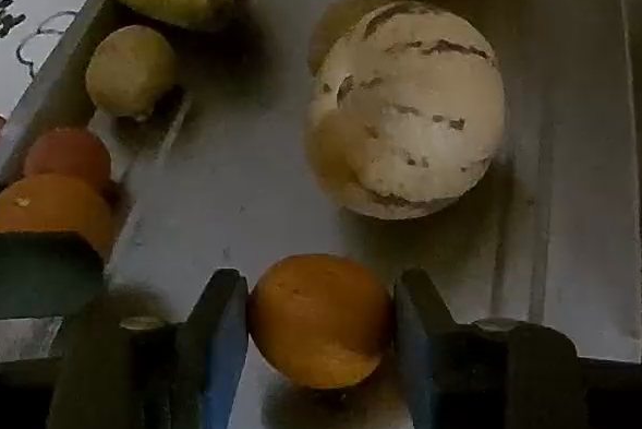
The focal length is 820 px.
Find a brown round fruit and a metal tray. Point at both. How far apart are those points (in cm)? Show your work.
Brown round fruit: pixel (319, 310), depth ≈ 13.8 cm
Metal tray: pixel (604, 222), depth ≈ 17.9 cm
Gap across the image ≈ 6.6 cm
Depth gap = 17.9 − 13.8 = 4.1 cm
Straight-line distance = √(gap across the image² + depth gap²) = √(6.6² + 4.1²) = 7.8 cm
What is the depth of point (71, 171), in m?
0.21
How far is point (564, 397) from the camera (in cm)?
7.8
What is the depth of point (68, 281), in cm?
15.9
